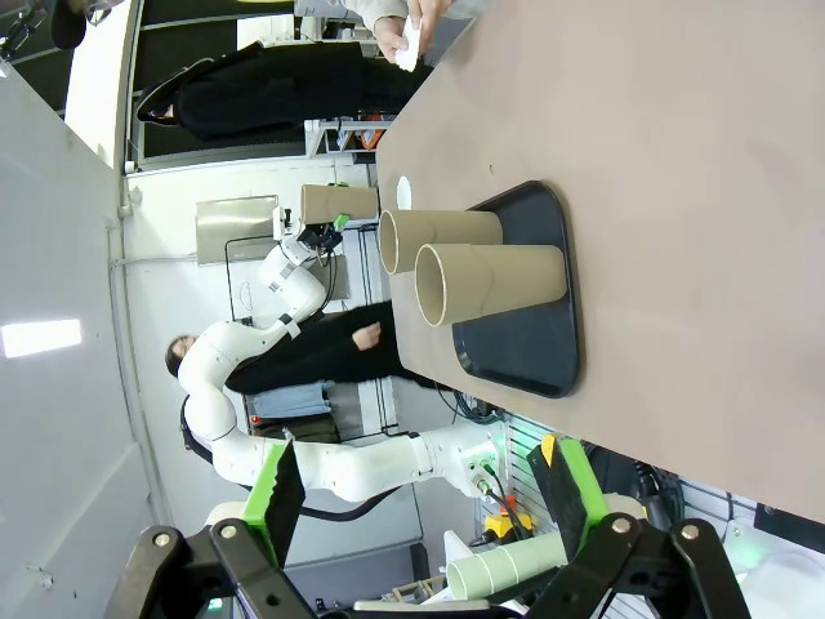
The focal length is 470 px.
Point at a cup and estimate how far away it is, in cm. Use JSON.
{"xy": [465, 283], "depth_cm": 45.1}
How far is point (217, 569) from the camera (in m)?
0.094
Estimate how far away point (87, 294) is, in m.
2.979
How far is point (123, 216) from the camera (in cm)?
370.4
